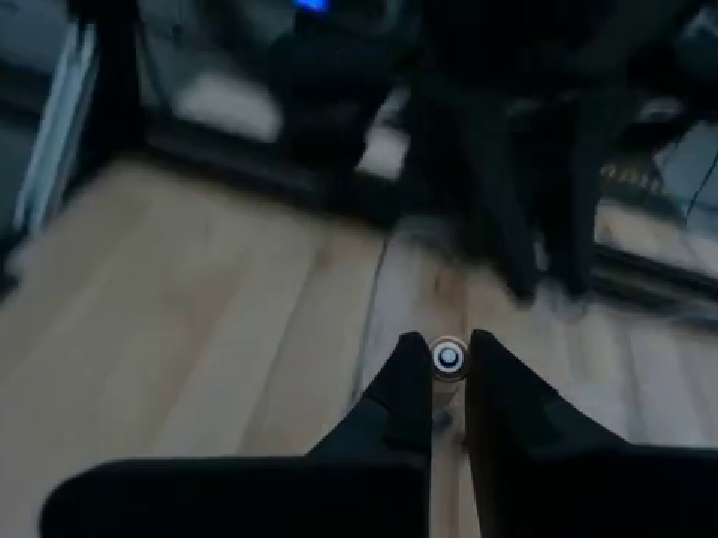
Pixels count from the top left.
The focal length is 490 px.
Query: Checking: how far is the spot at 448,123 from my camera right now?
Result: 16.7cm
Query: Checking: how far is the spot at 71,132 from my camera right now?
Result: 39.3cm
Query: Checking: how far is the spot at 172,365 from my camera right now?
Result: 32.0cm
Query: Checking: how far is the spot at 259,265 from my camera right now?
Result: 39.7cm
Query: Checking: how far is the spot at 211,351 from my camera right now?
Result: 33.3cm
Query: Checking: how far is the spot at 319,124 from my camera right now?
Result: 19.3cm
